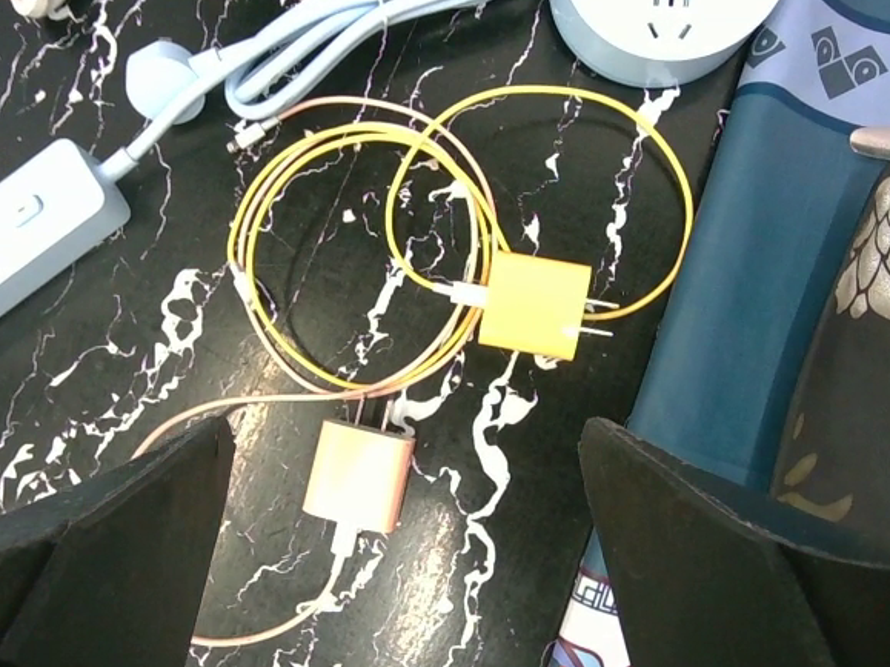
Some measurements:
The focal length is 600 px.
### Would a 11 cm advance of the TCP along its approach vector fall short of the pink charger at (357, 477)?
No

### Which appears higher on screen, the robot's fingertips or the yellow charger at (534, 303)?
The yellow charger at (534, 303)

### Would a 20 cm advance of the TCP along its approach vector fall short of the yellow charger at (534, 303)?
No

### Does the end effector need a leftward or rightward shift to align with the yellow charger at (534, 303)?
Right

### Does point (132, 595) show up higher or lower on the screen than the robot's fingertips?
Lower

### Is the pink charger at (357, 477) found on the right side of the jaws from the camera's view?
No

